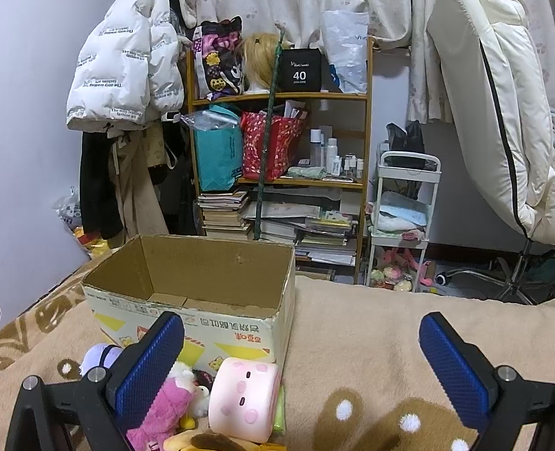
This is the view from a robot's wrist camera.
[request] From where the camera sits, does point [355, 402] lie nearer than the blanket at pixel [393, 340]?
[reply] yes
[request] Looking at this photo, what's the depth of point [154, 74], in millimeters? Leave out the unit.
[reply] 815
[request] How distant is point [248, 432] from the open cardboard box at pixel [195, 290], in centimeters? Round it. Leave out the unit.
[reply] 26
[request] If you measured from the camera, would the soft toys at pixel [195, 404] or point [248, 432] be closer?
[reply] point [248, 432]
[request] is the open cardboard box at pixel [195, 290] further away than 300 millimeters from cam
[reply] yes
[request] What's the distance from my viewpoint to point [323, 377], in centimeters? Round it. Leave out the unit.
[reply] 29
